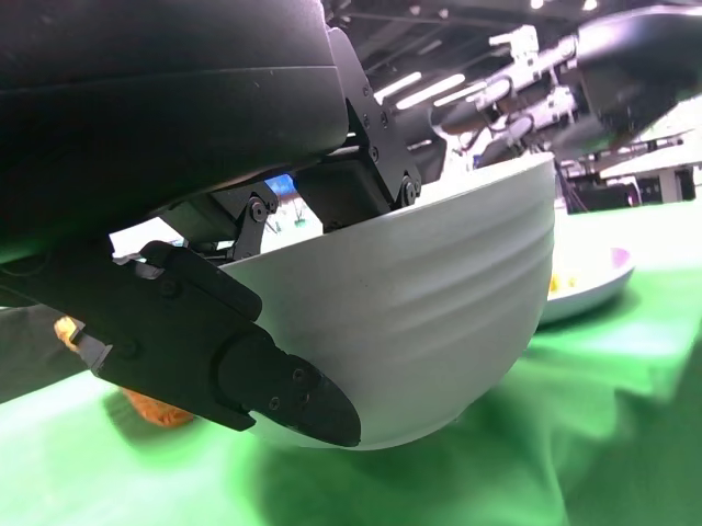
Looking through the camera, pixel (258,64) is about 6 cm away.
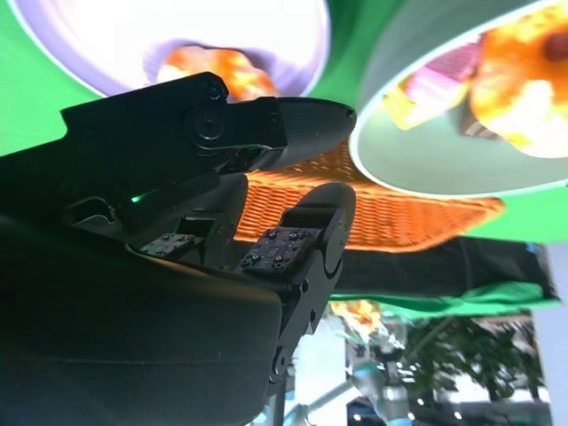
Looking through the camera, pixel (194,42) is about 25 cm away.
